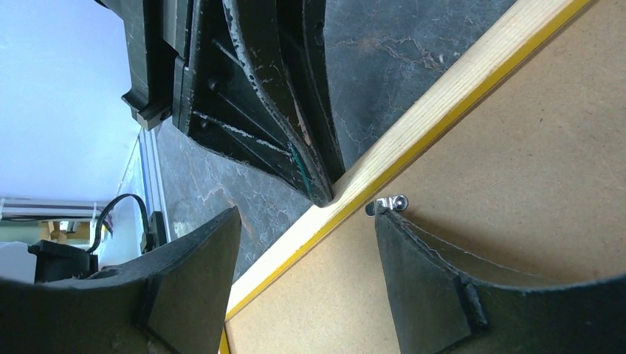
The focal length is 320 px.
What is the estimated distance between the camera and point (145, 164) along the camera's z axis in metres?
0.534

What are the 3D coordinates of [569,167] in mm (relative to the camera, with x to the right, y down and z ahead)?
(85, -3, 104)

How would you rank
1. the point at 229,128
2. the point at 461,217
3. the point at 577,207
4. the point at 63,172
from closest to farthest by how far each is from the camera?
the point at 577,207 → the point at 461,217 → the point at 229,128 → the point at 63,172

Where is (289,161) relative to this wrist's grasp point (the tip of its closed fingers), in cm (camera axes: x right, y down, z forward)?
(-0.9, -2.5, 0.7)

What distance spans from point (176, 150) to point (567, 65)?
41.8cm

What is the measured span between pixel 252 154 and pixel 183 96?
0.046 m

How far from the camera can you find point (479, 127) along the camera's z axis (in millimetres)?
125

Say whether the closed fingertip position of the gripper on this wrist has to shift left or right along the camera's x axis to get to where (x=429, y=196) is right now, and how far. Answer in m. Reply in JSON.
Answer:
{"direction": "right", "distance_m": 0.053}

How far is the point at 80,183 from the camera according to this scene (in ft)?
2.071

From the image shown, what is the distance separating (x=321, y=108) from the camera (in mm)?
146

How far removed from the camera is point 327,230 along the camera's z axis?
0.585 ft

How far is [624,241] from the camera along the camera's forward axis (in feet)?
0.303

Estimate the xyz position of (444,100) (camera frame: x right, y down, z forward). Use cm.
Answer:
(5.3, -3.1, 12.7)

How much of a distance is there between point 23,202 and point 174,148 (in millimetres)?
412

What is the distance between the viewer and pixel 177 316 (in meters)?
0.078

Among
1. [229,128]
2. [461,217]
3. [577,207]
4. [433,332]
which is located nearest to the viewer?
[433,332]

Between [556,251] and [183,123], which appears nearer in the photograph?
[556,251]

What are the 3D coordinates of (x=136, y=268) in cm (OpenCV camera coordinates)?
(-4.3, 2.2, 7.8)

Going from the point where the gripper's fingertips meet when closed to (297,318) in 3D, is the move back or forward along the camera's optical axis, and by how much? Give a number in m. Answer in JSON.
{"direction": "forward", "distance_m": 0.045}

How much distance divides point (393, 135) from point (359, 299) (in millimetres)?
83

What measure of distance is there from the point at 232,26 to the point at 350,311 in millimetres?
140

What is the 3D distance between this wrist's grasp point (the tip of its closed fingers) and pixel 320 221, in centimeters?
2.8

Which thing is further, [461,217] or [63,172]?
[63,172]

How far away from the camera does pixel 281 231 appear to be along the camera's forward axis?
23.2 cm

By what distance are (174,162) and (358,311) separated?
0.348 meters

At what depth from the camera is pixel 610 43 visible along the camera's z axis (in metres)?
0.101

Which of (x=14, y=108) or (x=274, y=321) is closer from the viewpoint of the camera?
(x=274, y=321)
